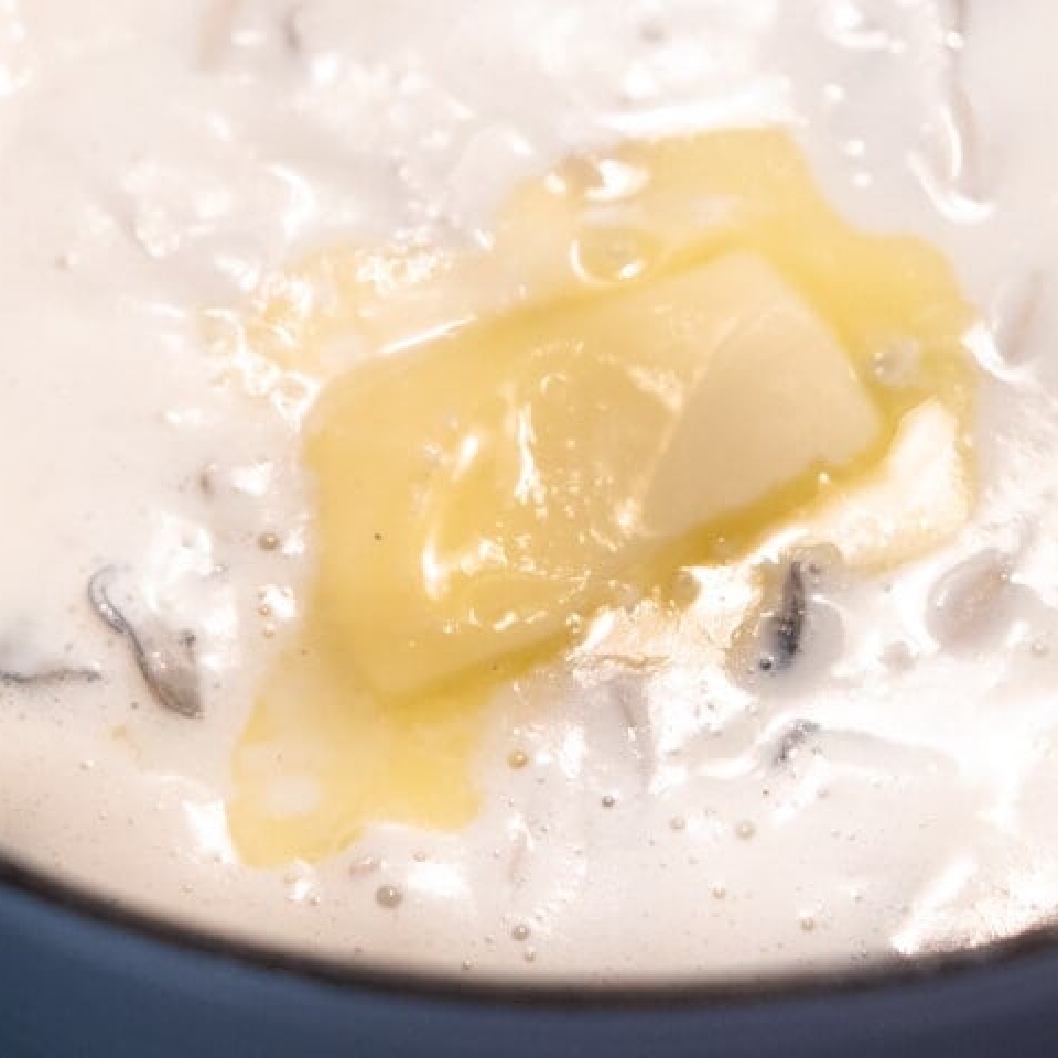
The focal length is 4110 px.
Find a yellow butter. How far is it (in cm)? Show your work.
Pixel: (578, 452)
Opposite edges: (234, 754), (907, 236)
Apparent span = √((907 − 234)² + (754 − 236)²) = 849 px
True span ≈ 7.8 cm
Depth = focal length × true span ÷ apparent span = 4110 × 7.8 ÷ 849 = 37.8 cm
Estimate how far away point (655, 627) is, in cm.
37.1
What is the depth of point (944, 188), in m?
0.402
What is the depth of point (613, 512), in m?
0.372
